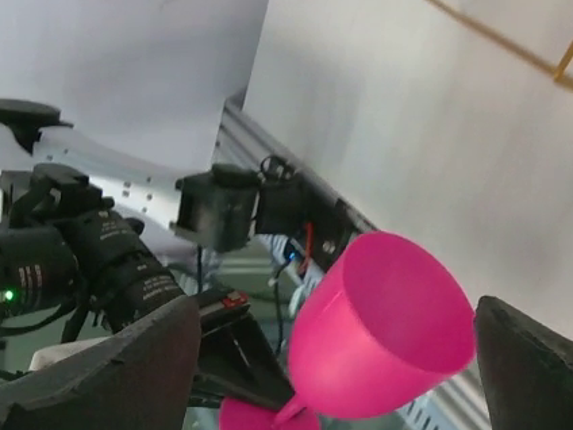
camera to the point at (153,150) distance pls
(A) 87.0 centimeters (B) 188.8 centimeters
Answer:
A
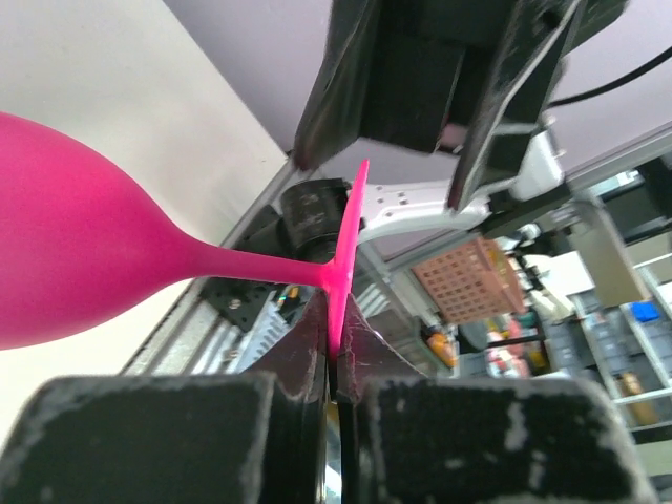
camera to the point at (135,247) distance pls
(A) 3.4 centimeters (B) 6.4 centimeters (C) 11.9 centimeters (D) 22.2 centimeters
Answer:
C
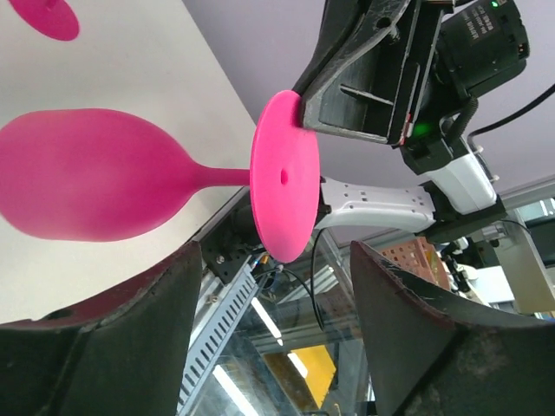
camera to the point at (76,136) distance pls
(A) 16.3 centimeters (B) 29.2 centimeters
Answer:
A
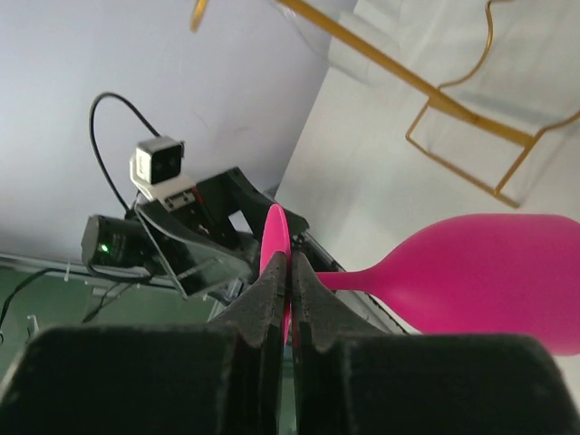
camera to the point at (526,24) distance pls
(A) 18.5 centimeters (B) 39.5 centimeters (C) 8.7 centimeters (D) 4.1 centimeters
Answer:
B
